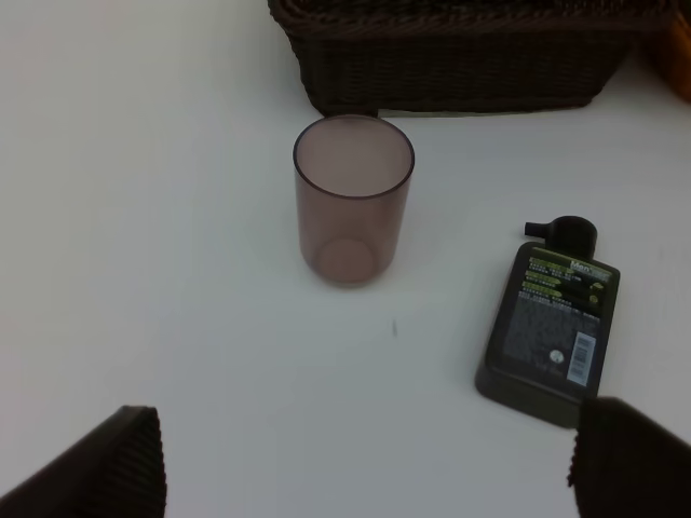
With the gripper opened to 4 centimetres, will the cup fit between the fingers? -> No.
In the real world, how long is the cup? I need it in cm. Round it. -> Somewhere around 11 centimetres.
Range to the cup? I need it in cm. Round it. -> Around 35 centimetres.
